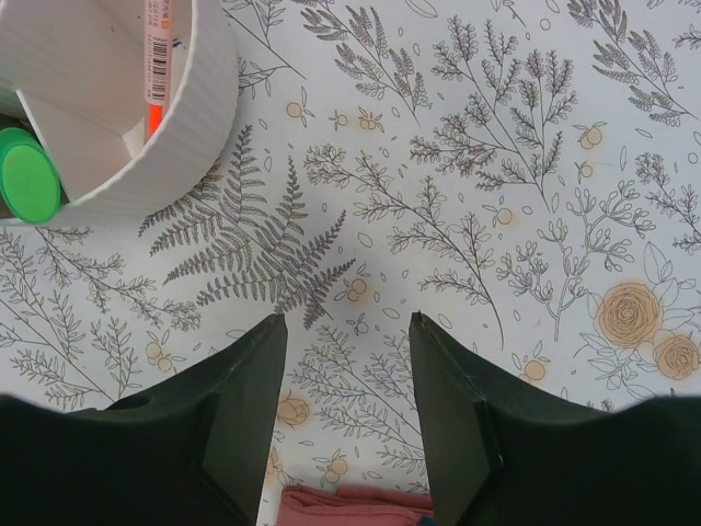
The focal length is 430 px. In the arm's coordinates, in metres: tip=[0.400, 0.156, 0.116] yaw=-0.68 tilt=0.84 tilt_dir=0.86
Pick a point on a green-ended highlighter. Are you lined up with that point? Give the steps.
Green-ended highlighter: at (27, 186)
Spot straight below the gripper: (343, 295)
Gap right in the image ~ -0.099 m
Gap up in the image ~ 0.045 m
Image right, in the arm's axes = (cos(yaw), sin(yaw)) = (cos(-0.68), sin(-0.68)) = (0.778, -0.629)
Image up, in the arm's axes = (-sin(yaw), cos(yaw)) = (0.629, 0.778)
Move = gap right * image right + gap up * image up = -0.099 * (0.778, -0.629) + 0.045 * (0.629, 0.778) = (-0.049, 0.097) m
Target = tip + move = (0.400, 0.156) + (-0.049, 0.097) = (0.351, 0.253) m
Distance to move = sqrt((-0.049)**2 + 0.097**2) = 0.109 m
Lined up (within 0.02 m)? 0.109 >= 0.02, so no
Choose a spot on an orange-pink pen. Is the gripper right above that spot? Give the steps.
Orange-pink pen: at (159, 55)
Spot straight below the gripper: (343, 295)
Gap right in the image ~ -0.071 m
Gap up in the image ~ 0.099 m
Image right, in the arm's axes = (cos(yaw), sin(yaw)) = (cos(-0.68), sin(-0.68)) = (0.778, -0.629)
Image up, in the arm's axes = (-sin(yaw), cos(yaw)) = (0.629, 0.778)
Move = gap right * image right + gap up * image up = -0.071 * (0.778, -0.629) + 0.099 * (0.629, 0.778) = (0.007, 0.122) m
Target = tip + move = (0.400, 0.156) + (0.007, 0.122) = (0.407, 0.278) m
Distance to move = sqrt(0.007**2 + 0.122**2) = 0.122 m
Lined up (within 0.02 m)? 0.122 >= 0.02, so no
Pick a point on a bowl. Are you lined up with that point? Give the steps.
Bowl: at (133, 144)
Spot straight below the gripper: (343, 295)
Gap right in the image ~ -0.104 m
Gap up in the image ~ 0.078 m
Image right, in the arm's axes = (cos(yaw), sin(yaw)) = (cos(-0.68), sin(-0.68)) = (0.778, -0.629)
Image up, in the arm's axes = (-sin(yaw), cos(yaw)) = (0.629, 0.778)
Move = gap right * image right + gap up * image up = -0.104 * (0.778, -0.629) + 0.078 * (0.629, 0.778) = (-0.032, 0.126) m
Target = tip + move = (0.400, 0.156) + (-0.032, 0.126) = (0.368, 0.282) m
Distance to move = sqrt((-0.032)**2 + 0.126**2) = 0.130 m
Lined up (within 0.02 m)? 0.130 >= 0.02, so no
